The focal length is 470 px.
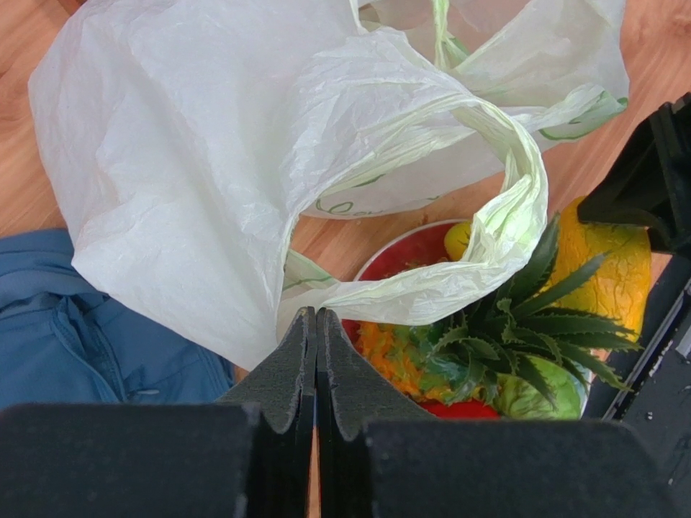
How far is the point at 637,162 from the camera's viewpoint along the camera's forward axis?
0.290 m

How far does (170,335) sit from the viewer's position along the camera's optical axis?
0.339m

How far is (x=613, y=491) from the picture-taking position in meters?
0.031

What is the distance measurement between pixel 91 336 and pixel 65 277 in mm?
46

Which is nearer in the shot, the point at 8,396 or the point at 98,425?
the point at 98,425

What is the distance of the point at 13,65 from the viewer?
0.380 meters

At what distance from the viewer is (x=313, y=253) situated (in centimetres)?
40.0

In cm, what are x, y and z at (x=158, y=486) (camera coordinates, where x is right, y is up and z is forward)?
(-1.2, -1.5, 2.9)

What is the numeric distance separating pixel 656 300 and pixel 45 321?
1.697 ft

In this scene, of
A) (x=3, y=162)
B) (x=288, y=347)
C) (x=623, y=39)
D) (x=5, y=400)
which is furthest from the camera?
(x=623, y=39)

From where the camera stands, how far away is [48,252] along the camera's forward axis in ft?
1.035

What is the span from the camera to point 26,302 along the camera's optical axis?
0.306 meters

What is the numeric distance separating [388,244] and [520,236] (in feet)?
0.730

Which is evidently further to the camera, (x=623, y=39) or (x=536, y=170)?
(x=623, y=39)

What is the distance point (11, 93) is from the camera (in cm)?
37.7

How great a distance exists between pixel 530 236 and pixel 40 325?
0.999 feet

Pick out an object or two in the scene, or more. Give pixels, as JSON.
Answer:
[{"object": "bag", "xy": [209, 162]}]

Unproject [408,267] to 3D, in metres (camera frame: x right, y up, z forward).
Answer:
(0.052, -0.007, 0.394)
